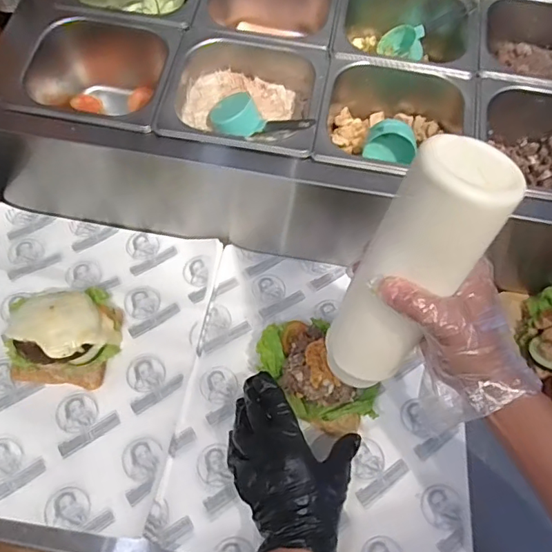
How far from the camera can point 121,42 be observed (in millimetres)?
657

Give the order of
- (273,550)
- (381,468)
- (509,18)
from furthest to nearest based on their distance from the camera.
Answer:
(509,18), (381,468), (273,550)

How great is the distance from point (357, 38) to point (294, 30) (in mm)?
94

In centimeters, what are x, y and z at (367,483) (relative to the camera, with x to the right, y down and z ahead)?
(9.3, 21.1, 50.9)

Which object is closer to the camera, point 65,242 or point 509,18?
point 65,242

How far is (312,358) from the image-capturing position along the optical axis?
521 mm

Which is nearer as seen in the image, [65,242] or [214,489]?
[214,489]

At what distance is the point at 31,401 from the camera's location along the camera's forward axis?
0.54 metres

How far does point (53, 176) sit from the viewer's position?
71.3 cm

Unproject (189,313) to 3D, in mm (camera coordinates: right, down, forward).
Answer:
(-103, 45, 606)

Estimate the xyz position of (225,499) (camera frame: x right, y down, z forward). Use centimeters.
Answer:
(-4.9, 22.1, 49.3)

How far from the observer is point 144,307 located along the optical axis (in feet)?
1.99

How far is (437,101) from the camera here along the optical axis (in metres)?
0.63

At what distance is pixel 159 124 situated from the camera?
22.28 inches

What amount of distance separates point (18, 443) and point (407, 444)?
403mm

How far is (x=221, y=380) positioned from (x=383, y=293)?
10.86 inches

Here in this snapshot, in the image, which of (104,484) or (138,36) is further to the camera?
(138,36)

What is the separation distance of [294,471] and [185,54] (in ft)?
1.58

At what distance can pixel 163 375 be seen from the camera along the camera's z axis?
563 millimetres

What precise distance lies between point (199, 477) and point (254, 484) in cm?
7.7

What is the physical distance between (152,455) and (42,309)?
19.4cm

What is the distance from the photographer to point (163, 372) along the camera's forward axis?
1.851 ft

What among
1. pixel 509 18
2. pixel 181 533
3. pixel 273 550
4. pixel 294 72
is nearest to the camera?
pixel 273 550
